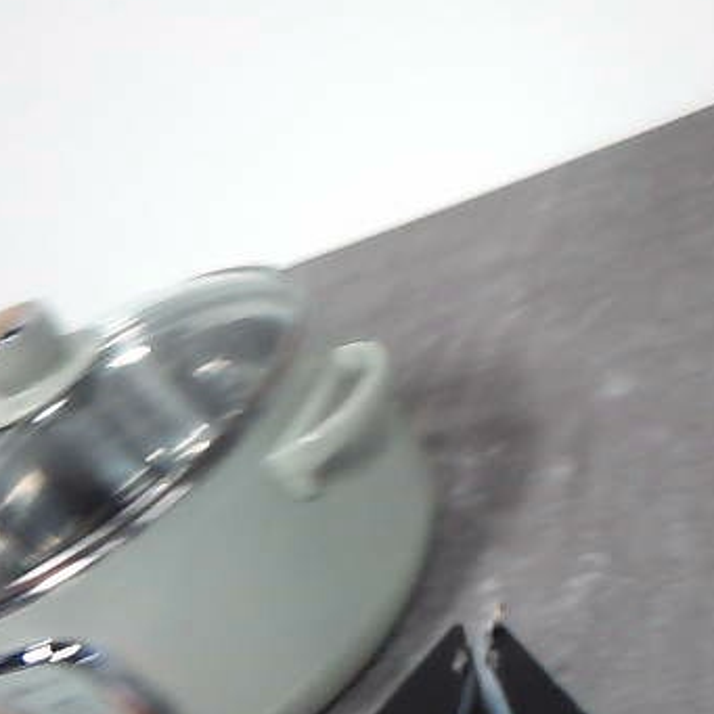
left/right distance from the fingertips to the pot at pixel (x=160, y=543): 11.4 cm to the left
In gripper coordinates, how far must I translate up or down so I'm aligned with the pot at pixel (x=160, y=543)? 7.7 cm down
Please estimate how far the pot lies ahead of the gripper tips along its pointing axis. 19.2 cm
